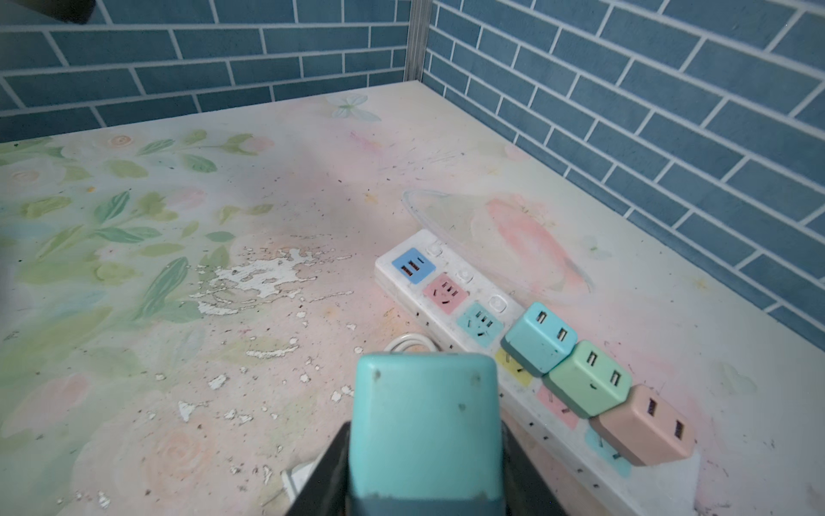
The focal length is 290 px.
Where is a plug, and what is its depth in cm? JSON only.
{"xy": [539, 339], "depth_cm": 23.4}
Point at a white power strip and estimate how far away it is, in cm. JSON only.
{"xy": [657, 489], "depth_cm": 22.7}
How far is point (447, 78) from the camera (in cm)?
67.8
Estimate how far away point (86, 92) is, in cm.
39.7
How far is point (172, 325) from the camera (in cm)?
25.2
